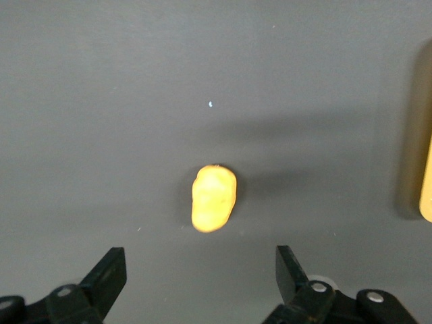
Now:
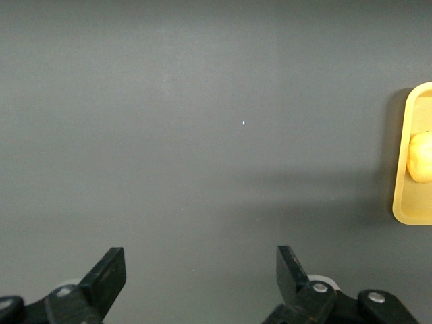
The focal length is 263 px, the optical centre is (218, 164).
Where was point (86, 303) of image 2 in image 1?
on the gripper
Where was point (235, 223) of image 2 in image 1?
[213, 239]
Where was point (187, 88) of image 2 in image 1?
[120, 58]
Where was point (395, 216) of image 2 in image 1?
[421, 212]
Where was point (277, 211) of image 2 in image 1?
[267, 219]
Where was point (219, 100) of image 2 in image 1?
[171, 73]
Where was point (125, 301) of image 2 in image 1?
out of view
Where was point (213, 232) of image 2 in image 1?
[185, 252]
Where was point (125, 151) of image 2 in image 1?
[44, 159]
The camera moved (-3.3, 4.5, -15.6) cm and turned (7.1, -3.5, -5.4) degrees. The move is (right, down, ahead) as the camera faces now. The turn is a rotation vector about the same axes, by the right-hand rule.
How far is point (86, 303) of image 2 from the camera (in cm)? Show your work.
Match in image 1: it moves with the camera, so can't triangulate
Estimated depth ~ 9.5 cm
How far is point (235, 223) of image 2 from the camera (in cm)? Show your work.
Match in image 1: (213, 239)
Lens distortion: small
Without the rotation = (213, 239) rotated by (-7.1, 3.5, 5.4) degrees = (220, 276)
Disparity in y = 276 - 223 = 53 px
Pixels from centre = 276 - 164 = 112 px
Depth = (focal length * move down - pixels from centre * move ahead) / disparity = (263 * 4.5 - 112 * (-15.6)) / 53 = (1183.5 - (-1747.2)) / 53 = 2930.7 / 53 = 55.3 cm
